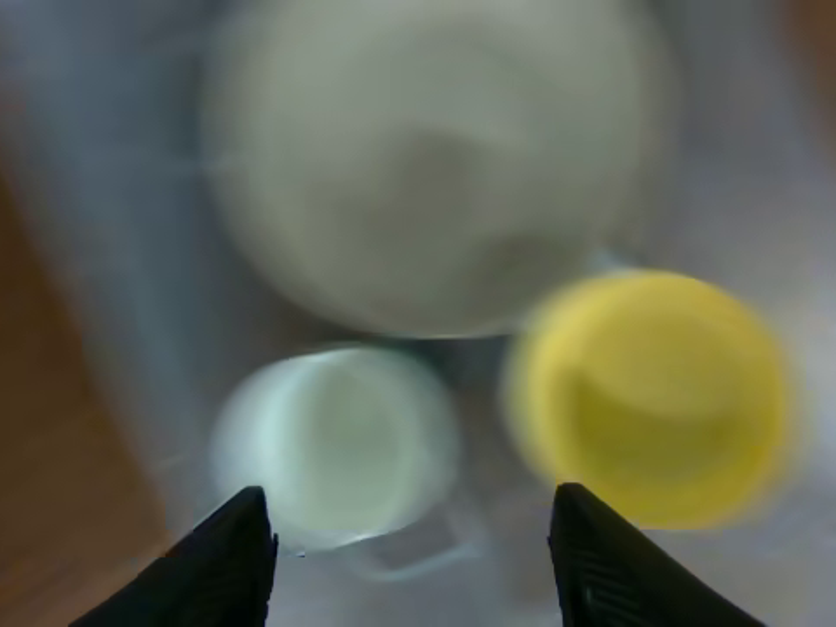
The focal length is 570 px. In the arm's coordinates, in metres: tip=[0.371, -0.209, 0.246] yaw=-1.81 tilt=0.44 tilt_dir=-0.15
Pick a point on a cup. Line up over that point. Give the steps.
Cup: pixel (338, 434)
Going straight down, the gripper lands at: (434, 362)
Error right in the image: about -0.048 m
Error up in the image: about -0.032 m
Image right, in the arm's axes = (cos(yaw), sin(yaw)) = (cos(-1.81), sin(-1.81)) = (-0.237, -0.972)
Image up, in the arm's axes = (-sin(yaw), cos(yaw)) = (0.972, -0.237)
Move = error right * image right + error up * image up = -0.048 * (-0.237, -0.972) + (-0.032) * (0.972, -0.237) = (-0.020, 0.054) m
Goal = tip + move = (0.371, -0.209) + (-0.020, 0.054) = (0.351, -0.155) m
Distance to move = sqrt((-0.020)^2 + 0.054^2) = 0.058 m
Lined up to begin with (within 0.02 m)? 0.058 >= 0.02, so no
